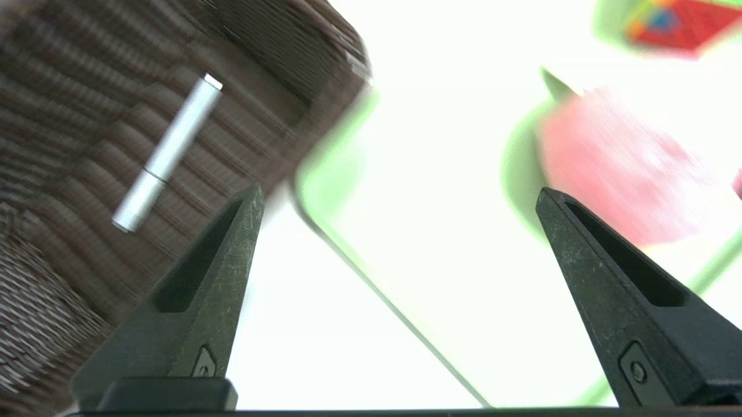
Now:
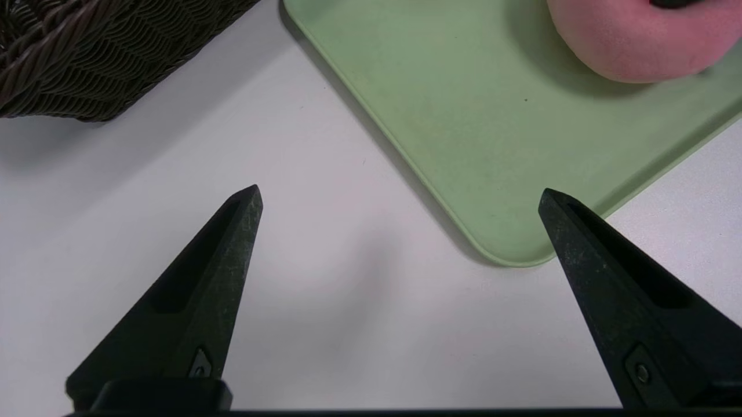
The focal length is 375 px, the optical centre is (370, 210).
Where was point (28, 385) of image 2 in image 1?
out of view
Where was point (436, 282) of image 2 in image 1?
out of view
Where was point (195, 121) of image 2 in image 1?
hidden
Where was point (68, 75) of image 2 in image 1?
hidden
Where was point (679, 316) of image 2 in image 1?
on the gripper
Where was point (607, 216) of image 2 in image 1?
hidden
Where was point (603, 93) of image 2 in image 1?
hidden
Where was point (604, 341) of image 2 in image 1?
on the gripper
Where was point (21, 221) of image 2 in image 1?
out of view
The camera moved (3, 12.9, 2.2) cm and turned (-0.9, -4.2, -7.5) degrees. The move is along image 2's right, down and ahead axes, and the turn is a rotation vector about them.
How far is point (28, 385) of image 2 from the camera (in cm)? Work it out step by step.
Same point in image 1: out of view, so can't triangulate
Depth ≈ 26.4 cm
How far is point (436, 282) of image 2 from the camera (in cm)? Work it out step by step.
Same point in image 1: out of view, so can't triangulate
Depth ≈ 23.6 cm
